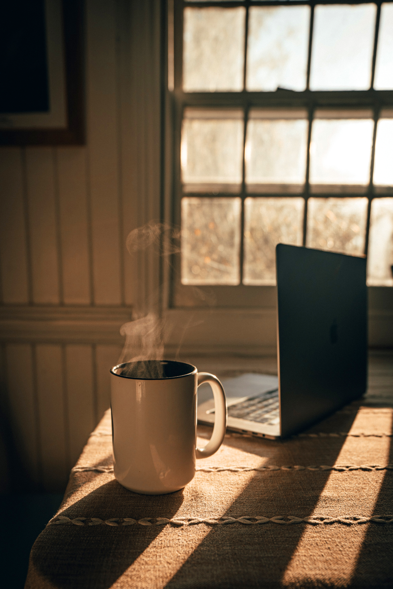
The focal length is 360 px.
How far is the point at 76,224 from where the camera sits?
143cm

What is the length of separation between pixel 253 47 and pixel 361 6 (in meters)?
0.43

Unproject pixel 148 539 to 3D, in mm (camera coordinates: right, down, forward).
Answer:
(-52, 265, 384)

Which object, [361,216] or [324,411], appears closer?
[324,411]

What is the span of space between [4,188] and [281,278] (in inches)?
51.2

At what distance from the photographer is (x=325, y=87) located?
4.67ft

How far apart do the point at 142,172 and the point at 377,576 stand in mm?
1323

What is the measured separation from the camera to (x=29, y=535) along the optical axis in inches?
47.7

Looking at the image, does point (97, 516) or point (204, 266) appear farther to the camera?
point (204, 266)

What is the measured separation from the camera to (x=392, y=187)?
1457mm

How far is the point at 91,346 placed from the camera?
1458 millimetres

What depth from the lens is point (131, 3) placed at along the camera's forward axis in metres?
1.31

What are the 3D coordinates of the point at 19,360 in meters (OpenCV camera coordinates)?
(-0.74, 0.27, 1.48)

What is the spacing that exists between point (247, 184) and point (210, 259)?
34 cm

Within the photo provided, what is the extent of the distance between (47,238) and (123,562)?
1.31 m

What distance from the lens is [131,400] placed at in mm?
448

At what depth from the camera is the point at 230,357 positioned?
4.21ft

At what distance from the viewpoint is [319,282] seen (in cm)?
71

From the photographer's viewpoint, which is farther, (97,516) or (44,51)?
(44,51)

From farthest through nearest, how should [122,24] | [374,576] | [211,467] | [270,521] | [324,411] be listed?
[122,24], [324,411], [211,467], [270,521], [374,576]

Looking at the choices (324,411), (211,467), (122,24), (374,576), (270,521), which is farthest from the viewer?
(122,24)

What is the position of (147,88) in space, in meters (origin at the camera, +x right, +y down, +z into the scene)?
(-0.19, -0.77, 1.33)

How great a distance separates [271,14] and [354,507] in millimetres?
1674
